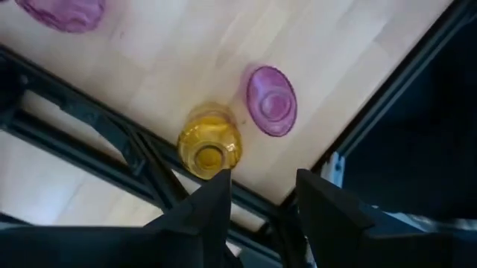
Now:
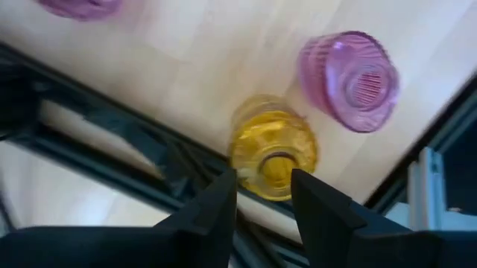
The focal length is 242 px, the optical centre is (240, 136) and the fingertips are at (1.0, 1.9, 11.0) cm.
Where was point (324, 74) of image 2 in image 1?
[248, 94]
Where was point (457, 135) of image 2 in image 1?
[356, 144]
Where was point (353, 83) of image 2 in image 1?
[267, 102]
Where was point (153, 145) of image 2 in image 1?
[119, 134]
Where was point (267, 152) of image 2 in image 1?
[201, 145]
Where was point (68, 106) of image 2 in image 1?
[48, 97]
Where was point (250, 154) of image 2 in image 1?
[190, 145]
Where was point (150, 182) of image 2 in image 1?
[112, 163]
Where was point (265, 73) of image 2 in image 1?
[214, 85]
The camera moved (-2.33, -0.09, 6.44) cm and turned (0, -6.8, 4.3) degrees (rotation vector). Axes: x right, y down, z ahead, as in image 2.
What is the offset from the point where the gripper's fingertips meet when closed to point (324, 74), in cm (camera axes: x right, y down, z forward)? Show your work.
In image 1: (248, 94)
Lens distortion: small
Corrected for the turn = (248, 94) rotated by (0, 6.8, -4.3) degrees = (274, 92)
Disparity in x = 274 - 324 = -50 px
Pixels from centre = 274 - 240 = 34 px
Depth = (focal length * move right - pixels from centre * move ahead) / disparity = (242 * (-2.33) - 34 * 6.44) / (-50) = (-563.86 - 218.96) / (-50) = -782.82 / (-50) = 15.7 cm
Right of the camera = (x - centre x) * depth / focal length = (324 - 240) * 15.7 / 242 = 5.4 cm
Down from the camera = (y - centre y) * depth / focal length = (74 - 136) * 15.7 / 242 = -4.0 cm
From the fingertips = (right, down, depth) - fingertips = (5.4, -4.0, 15.7) - (1.0, 1.9, 11.0) = (4.4, -5.9, 4.7) cm
If I closed now, would that point be between the fingertips? no
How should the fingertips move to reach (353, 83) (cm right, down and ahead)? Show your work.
In image 1: (267, 102)
Lens distortion: small
Corrected for the turn = (267, 102) rotated by (0, 6.8, -4.3) degrees = (294, 98)
Disparity in x = 294 - 353 = -59 px
Pixels from centre = 294 - 240 = 54 px
Depth = (focal length * move right - pixels from centre * move ahead) / disparity = (242 * (-2.33) - 54 * 6.44) / (-59) = (-563.86 - 347.76) / (-59) = -911.62 / (-59) = 15.5 cm
Right of the camera = (x - centre x) * depth / focal length = (353 - 240) * 15.5 / 242 = 7.2 cm
Down from the camera = (y - centre y) * depth / focal length = (83 - 136) * 15.5 / 242 = -3.4 cm
From the fingertips = (right, down, depth) - fingertips = (7.2, -3.4, 15.5) - (1.0, 1.9, 11.0) = (6.2, -5.3, 4.5) cm
If I closed now, would that point be between the fingertips? no
